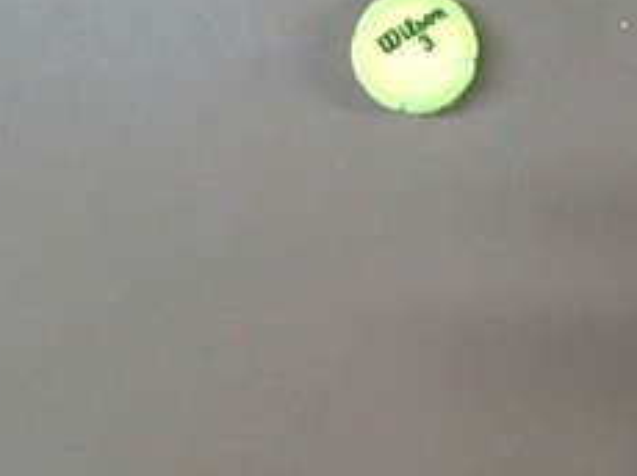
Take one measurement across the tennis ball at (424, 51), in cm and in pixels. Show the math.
True span ≈ 7.2 cm
Opposite edges: (347, 51), (480, 51)
Span in the image = 480 - 347 = 133 px
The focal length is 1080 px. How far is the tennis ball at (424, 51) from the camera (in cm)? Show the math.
Distance = focal length · true span / span in the image = 1080 · 7.2 / 133 = 58.5 cm
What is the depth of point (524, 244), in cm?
64.2
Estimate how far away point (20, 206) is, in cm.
63.4
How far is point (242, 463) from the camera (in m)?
0.65
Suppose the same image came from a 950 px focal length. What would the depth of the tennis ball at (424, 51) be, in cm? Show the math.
Distance = focal length · true span / span in the image = 950 · 7.2 / 133 = 51.4 cm
